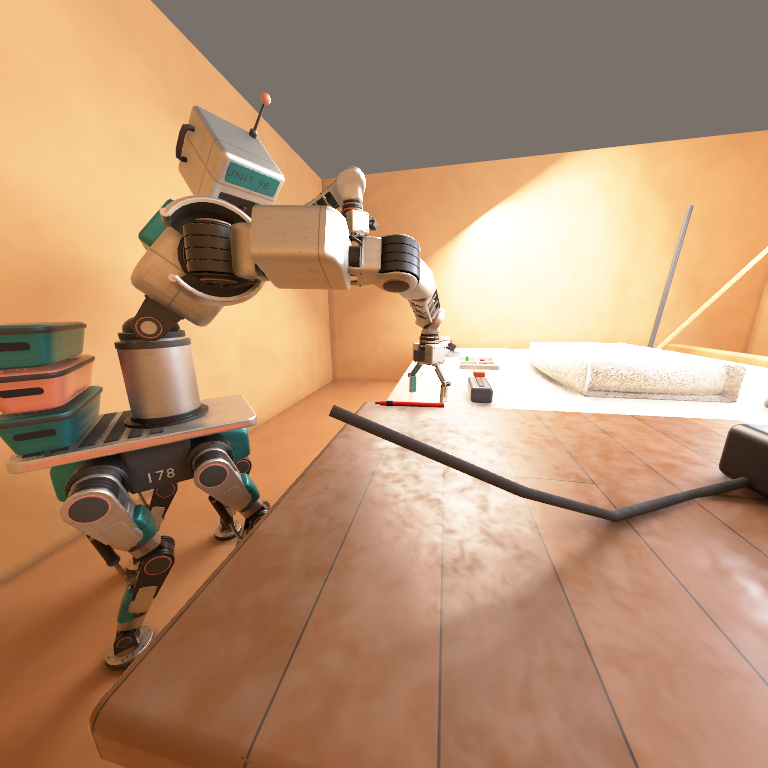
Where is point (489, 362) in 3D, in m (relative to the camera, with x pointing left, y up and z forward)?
(-0.762, 0.155, 2.122)

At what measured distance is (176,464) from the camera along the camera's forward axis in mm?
770

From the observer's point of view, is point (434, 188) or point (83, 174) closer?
point (83, 174)

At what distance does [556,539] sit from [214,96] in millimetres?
2643

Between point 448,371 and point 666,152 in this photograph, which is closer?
point 448,371

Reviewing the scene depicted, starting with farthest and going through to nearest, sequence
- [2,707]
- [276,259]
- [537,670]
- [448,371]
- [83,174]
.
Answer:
[448,371], [83,174], [2,707], [276,259], [537,670]

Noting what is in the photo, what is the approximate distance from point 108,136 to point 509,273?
3057mm

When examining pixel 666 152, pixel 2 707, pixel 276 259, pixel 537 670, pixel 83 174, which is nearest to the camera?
pixel 537 670

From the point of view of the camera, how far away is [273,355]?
2.429 m

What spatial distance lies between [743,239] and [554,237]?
155.0 cm

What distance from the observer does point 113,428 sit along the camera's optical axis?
29.55 inches

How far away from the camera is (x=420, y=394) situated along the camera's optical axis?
141.8cm

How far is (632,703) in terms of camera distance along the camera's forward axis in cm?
24.5

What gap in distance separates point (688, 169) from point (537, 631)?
4.005 meters

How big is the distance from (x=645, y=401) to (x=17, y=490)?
2390 millimetres

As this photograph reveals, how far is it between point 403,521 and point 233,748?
11.24 inches

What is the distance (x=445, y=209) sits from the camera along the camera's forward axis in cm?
302.9

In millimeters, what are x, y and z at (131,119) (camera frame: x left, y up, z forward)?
(1112, 1165, 1293)

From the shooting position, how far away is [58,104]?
3.454 ft

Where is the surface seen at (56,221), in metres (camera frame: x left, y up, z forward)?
(1.181, 0.586, 1.059)

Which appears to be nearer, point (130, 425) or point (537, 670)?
point (537, 670)

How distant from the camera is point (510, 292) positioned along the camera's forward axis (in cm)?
308.9

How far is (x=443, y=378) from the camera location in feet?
2.974
